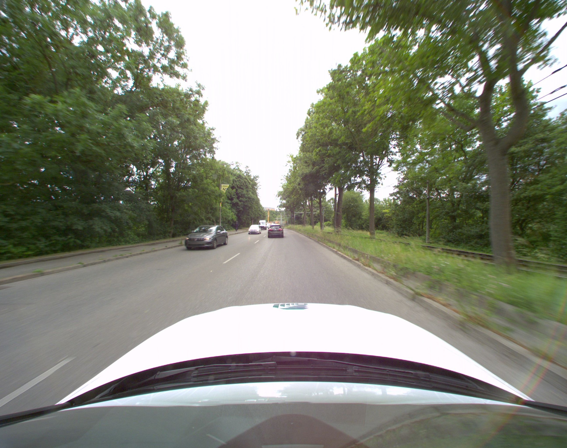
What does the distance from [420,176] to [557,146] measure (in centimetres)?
1214

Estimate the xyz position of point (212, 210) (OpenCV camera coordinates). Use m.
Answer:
(-11.29, -1.77, 32.15)

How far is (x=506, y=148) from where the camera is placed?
5194 mm

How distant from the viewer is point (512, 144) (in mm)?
5141

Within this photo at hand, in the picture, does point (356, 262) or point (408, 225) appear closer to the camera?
point (356, 262)

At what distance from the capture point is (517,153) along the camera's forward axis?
52.5 ft

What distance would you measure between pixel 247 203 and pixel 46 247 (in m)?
40.6

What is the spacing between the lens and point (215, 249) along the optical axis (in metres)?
12.9

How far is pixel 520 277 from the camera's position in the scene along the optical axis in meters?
3.27

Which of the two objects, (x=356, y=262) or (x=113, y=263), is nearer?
(x=356, y=262)

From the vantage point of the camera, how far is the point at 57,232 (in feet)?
34.3

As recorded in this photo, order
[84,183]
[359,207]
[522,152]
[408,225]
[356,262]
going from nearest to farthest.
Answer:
[356,262]
[84,183]
[522,152]
[408,225]
[359,207]

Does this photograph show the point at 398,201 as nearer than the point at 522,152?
No

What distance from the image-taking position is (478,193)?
740 inches

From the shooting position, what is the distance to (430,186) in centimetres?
2574

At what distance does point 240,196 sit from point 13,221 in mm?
42089

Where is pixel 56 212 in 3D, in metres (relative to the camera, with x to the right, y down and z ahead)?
(-11.22, -0.51, 10.32)

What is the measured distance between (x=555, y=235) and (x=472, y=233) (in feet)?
18.8

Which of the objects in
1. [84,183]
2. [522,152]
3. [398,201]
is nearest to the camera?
[84,183]

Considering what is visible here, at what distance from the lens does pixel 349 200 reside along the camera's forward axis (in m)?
49.2

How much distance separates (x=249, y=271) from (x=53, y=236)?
10.6 m

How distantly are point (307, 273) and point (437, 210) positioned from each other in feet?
92.6

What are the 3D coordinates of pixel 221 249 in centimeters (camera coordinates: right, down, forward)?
(-391, 158, 1261)
